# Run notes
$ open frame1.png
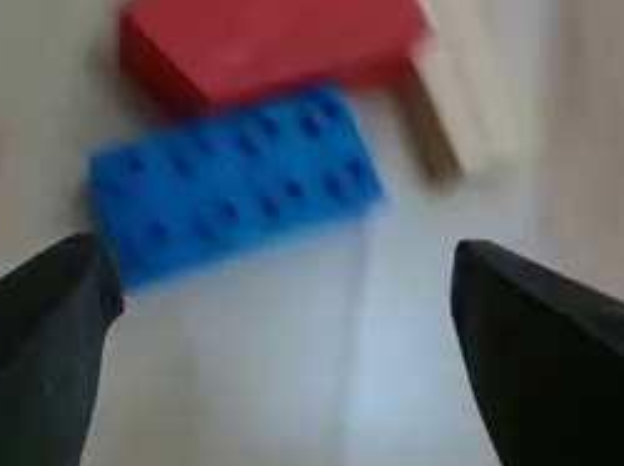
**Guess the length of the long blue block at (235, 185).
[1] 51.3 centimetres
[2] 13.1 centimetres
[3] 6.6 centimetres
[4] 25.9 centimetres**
3

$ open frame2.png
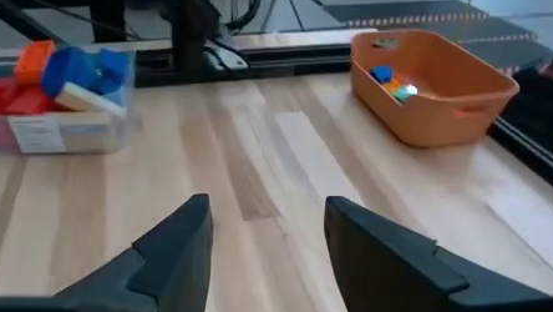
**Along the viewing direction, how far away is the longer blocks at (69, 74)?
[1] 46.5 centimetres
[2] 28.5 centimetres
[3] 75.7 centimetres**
1

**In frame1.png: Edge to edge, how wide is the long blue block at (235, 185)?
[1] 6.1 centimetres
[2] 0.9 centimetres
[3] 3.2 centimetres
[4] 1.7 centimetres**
3

